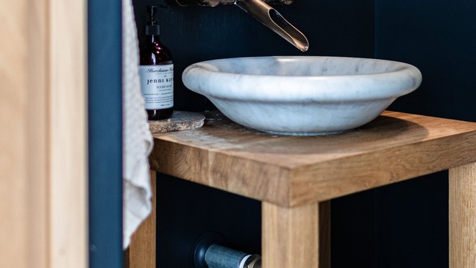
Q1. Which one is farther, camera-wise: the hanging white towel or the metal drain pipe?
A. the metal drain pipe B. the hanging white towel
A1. A

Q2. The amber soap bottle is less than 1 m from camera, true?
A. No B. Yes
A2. A

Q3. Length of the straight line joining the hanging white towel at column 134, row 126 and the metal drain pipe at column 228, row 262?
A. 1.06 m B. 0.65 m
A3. B

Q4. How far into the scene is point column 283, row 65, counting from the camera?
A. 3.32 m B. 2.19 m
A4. B

